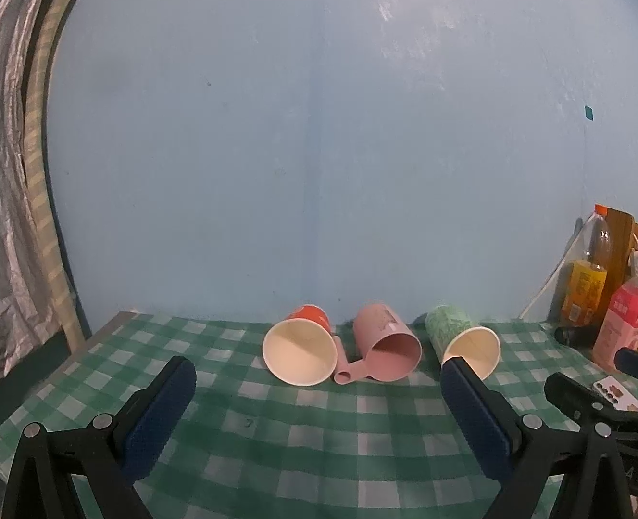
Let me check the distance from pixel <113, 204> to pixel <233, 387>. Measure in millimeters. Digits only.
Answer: 378
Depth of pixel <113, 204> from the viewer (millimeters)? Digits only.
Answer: 427
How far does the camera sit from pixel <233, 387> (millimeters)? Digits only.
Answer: 323
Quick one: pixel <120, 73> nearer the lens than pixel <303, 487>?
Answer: Nope.
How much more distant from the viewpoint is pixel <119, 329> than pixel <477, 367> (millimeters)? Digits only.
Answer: 59
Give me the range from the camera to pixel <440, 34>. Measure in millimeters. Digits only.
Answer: 351
